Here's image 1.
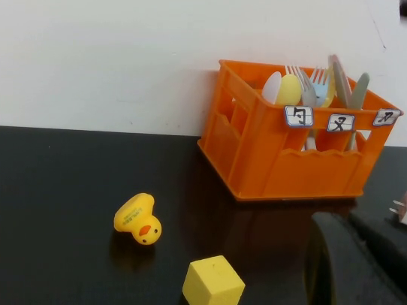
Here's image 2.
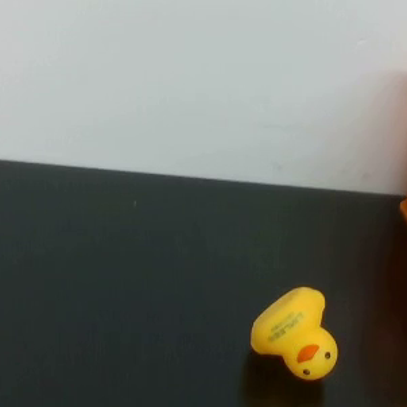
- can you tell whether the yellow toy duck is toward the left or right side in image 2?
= right
